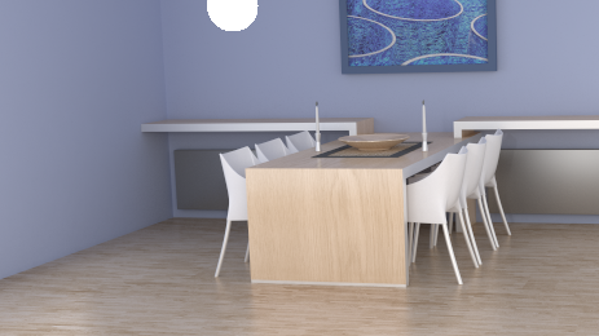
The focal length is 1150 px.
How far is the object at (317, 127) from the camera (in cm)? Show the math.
Edges: (316, 102), (317, 152)
Physical size ≈ 34.8 cm
Apparent size = √((317 - 316)² + (152 - 102)²) = 50 px
Depth = focal length · physical size / apparent size = 1150 · 34.8 / 50 = 800.4 cm
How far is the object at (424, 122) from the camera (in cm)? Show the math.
Edges: (424, 101), (424, 151)
Physical size ≈ 33.7 cm
Apparent size = 151 - 101 = 50 px
Depth = focal length · physical size / apparent size = 1150 · 33.7 / 50 = 775.1 cm
